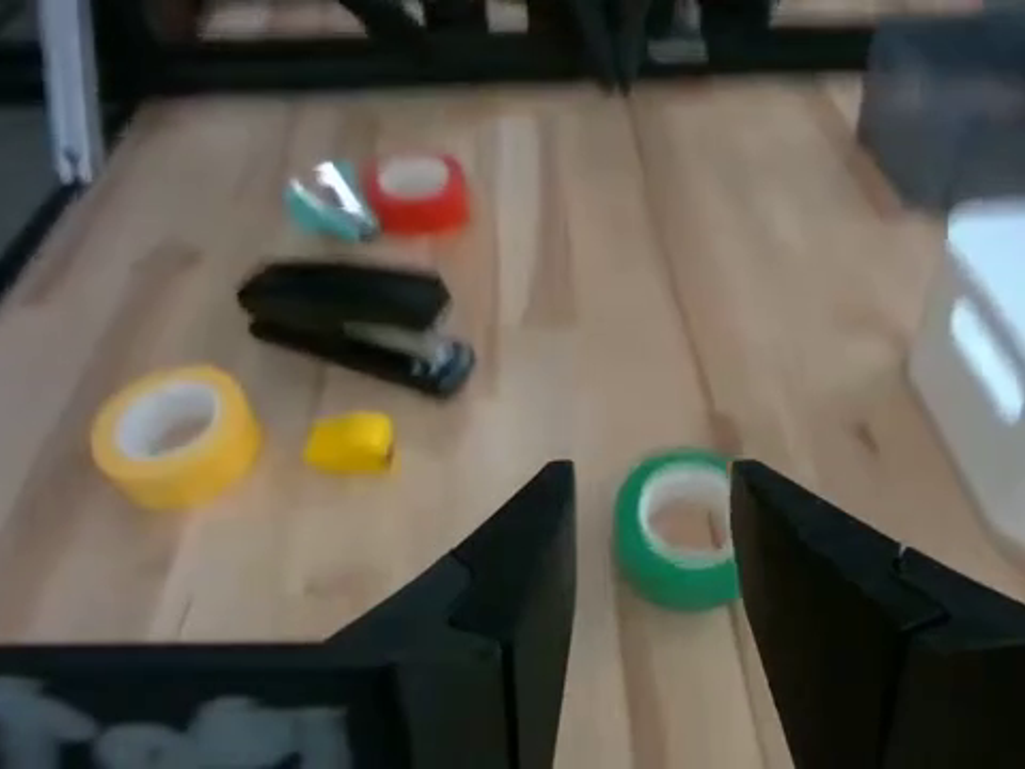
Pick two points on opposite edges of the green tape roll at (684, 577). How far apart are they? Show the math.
Real span ~ 6.4 cm
Opposite edges: (666, 452), (681, 610)
Span in the image = sqrt((681 - 666)**2 + (610 - 452)**2) = 159 px
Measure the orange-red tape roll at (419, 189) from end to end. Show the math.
Real span ~ 5.9 cm
Opposite edges: (368, 194), (466, 194)
Span in the image = 466 - 368 = 98 px
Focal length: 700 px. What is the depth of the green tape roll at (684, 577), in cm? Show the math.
Distance = focal length * real span / span in the image = 700 * 6.4 / 159 = 28.2 cm
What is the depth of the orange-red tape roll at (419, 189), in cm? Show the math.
Distance = focal length * real span / span in the image = 700 * 5.9 / 98 = 42.1 cm
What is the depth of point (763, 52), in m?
0.576
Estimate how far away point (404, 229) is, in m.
0.425
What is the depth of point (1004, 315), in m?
0.267
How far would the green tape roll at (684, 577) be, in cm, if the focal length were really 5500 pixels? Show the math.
Distance = focal length * real span / span in the image = 5500 * 6.4 / 159 = 221.4 cm
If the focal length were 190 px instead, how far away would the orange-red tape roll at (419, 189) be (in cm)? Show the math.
Distance = focal length * real span / span in the image = 190 * 5.9 / 98 = 11.4 cm
